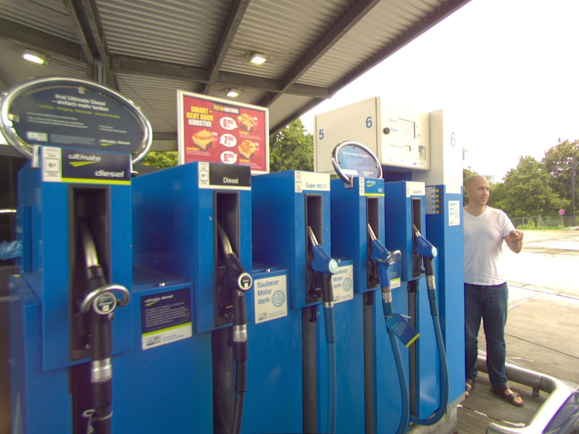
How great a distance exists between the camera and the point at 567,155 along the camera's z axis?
160ft

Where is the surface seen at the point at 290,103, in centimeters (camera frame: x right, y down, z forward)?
(0, -46, 151)

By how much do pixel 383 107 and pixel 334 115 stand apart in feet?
1.43

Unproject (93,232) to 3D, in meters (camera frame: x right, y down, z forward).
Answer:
(-0.76, 0.06, 1.42)

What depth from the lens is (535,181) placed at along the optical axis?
46.8 m

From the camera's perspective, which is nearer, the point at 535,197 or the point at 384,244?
the point at 384,244

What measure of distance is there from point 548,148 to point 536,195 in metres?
11.4

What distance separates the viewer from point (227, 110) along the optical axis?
1390 mm

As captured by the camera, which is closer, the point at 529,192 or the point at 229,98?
the point at 229,98

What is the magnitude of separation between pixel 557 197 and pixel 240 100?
187 ft

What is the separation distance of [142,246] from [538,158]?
2487 inches

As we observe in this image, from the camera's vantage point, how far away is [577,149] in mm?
48521

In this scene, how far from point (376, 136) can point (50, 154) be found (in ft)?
6.05

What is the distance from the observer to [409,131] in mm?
2056

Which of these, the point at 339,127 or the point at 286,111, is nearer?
the point at 286,111

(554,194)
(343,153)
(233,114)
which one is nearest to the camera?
(233,114)

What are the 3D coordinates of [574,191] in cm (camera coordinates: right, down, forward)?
(3880, -334, 4799)

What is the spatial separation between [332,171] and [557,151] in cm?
5992

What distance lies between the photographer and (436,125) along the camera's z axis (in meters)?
2.22

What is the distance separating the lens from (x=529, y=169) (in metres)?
49.5

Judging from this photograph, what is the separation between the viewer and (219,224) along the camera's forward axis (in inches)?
73.4

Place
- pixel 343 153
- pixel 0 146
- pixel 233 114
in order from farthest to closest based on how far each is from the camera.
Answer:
pixel 0 146
pixel 343 153
pixel 233 114

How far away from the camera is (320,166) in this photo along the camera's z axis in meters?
1.61
